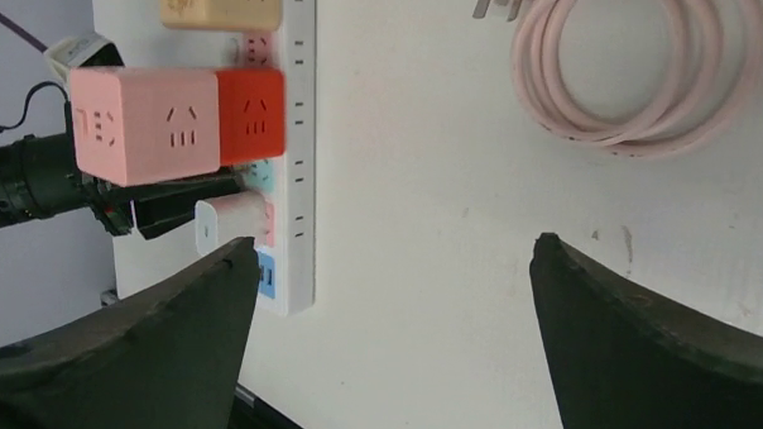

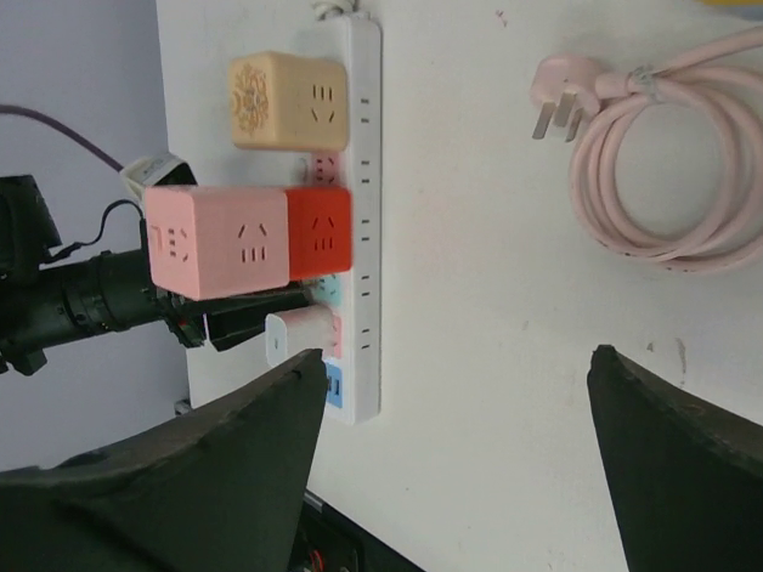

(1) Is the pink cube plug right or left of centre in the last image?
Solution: Left
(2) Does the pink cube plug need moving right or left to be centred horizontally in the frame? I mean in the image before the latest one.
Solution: Right
